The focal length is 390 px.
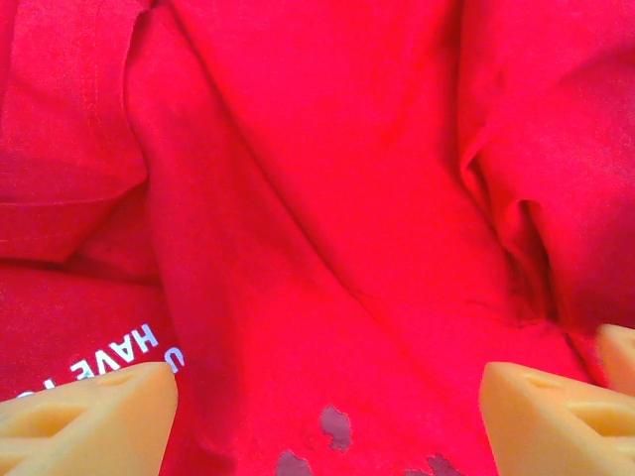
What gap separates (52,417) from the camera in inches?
2.84

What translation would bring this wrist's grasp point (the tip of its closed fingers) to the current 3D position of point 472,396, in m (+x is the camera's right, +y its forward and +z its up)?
(0.063, 0.072, -0.032)

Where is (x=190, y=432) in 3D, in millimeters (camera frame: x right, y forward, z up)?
(-49, 145, -73)

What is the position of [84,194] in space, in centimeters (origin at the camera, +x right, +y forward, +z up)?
(-9.3, 15.2, 1.7)

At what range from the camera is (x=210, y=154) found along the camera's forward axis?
163mm

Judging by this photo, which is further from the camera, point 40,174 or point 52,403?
point 40,174

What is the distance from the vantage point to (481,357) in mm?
172

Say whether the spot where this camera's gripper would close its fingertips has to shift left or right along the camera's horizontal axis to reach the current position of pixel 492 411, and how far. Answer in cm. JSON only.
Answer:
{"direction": "right", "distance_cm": 3.8}

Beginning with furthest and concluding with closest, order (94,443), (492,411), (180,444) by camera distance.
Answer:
(180,444), (492,411), (94,443)

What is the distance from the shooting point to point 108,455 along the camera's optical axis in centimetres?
6.8

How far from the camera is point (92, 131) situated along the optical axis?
153 millimetres

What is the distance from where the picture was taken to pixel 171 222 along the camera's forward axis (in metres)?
0.156

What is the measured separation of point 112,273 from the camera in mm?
157

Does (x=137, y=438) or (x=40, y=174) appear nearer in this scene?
(x=137, y=438)

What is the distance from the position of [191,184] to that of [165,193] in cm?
1.1

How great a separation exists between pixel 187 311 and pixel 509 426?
0.117 meters

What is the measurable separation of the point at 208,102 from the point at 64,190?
0.067m

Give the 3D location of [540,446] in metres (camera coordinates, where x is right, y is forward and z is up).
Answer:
(0.039, 0.070, -0.038)

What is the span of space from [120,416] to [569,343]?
0.184m

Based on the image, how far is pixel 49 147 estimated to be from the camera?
15.1cm

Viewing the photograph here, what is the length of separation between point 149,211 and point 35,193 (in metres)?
0.043

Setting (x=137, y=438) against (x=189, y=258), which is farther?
(x=189, y=258)

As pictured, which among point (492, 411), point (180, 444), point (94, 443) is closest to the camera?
point (94, 443)

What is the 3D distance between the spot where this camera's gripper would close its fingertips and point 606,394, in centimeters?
5.6

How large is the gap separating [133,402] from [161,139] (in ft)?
0.372

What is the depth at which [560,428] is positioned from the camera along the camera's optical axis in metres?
0.064

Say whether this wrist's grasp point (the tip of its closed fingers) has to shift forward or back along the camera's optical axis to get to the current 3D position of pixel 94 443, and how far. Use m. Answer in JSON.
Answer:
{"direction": "back", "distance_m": 0.029}
